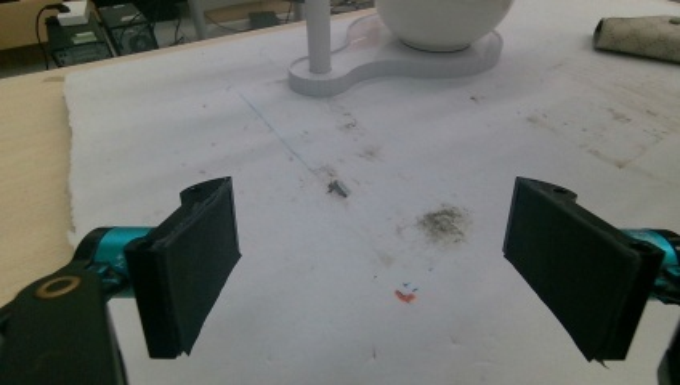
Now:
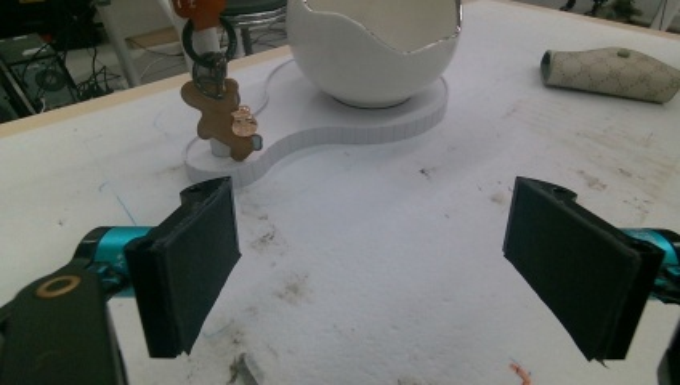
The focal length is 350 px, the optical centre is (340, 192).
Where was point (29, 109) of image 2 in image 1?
hidden
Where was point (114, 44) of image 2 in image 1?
[194, 16]
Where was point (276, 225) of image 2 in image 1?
[357, 119]
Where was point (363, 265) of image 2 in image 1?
[421, 146]
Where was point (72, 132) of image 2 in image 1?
[201, 55]
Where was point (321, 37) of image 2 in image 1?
out of view
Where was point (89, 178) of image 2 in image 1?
[219, 83]
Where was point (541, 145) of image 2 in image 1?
[579, 89]
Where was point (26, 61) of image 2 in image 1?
[124, 26]
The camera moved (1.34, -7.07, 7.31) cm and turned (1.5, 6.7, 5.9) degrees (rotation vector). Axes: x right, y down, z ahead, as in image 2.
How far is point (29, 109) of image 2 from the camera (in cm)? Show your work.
Same point in image 1: hidden, so can't triangulate
Estimated depth ≈ 125.2 cm
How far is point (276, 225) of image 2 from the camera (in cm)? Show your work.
Same point in image 1: (357, 119)
Lens distortion: small
Corrected for the turn = (357, 119) rotated by (-1.5, -6.7, -5.9) degrees = (309, 129)
Parallax in y = 129 − 225 = -96 px
Pixels from centre = 129 − 192 = -63 px
Depth = (focal length × move down − pixels from centre × move ahead) ÷ parallax = (350 × (-7.07) − (-63) × 7.31) ÷ (-96) = (-2474.5 − (-460.53)) ÷ (-96) = -2013.97 ÷ (-96) = 21.0 cm
